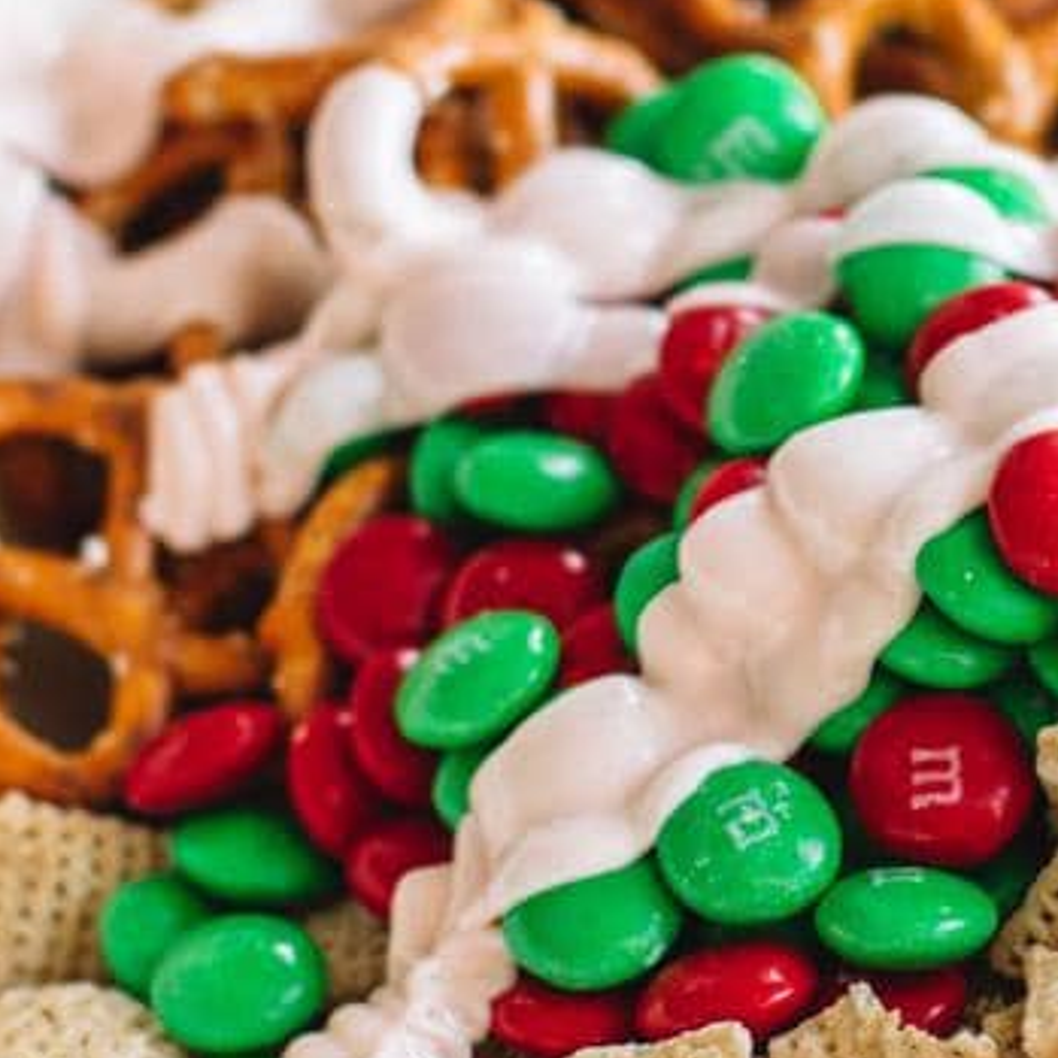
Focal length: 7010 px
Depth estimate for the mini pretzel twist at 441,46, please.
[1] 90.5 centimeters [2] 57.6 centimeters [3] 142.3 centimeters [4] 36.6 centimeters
[2] 57.6 centimeters
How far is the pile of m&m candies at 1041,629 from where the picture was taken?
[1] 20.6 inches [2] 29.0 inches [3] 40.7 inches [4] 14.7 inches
[1] 20.6 inches
